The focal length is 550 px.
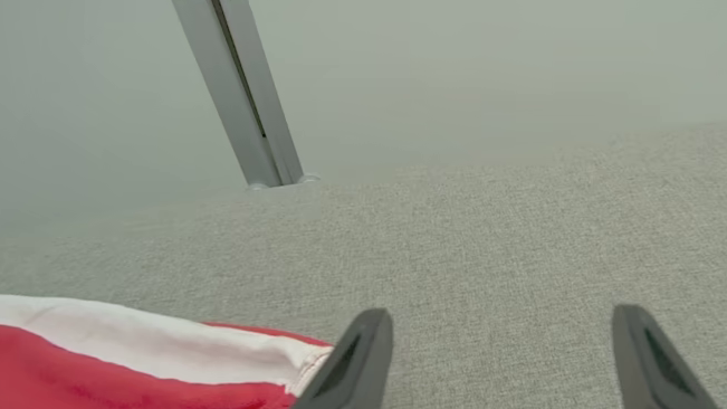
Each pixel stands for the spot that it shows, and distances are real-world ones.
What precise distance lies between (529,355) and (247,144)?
1.924 feet

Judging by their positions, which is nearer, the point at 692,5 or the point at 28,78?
the point at 692,5

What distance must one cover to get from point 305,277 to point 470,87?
0.450m

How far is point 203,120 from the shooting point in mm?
744

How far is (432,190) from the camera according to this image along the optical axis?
39.4 cm

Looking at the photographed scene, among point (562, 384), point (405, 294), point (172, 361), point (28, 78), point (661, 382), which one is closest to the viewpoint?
point (661, 382)

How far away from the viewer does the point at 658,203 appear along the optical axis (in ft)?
1.048

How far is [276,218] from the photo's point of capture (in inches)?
15.75

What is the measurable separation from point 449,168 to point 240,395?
0.851 ft

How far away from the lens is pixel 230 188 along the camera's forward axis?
785mm

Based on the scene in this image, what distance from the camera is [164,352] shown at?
253 mm

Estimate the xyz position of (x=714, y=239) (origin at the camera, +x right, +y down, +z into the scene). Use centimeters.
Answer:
(19.4, 1.7, 27.6)

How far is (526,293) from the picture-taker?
0.268 metres

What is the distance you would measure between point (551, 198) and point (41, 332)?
28.7cm

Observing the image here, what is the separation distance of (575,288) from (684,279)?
0.184 feet

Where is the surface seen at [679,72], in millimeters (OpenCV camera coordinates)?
(398, -172, 659)

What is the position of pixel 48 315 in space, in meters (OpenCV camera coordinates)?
(-0.149, 0.055, 0.292)

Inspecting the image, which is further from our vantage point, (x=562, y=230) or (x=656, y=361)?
(x=562, y=230)

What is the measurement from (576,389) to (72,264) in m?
0.332

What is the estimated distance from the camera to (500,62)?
67.7cm

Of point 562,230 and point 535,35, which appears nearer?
point 562,230

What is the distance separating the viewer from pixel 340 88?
28.02 inches

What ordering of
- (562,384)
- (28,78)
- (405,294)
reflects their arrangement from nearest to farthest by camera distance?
1. (562,384)
2. (405,294)
3. (28,78)
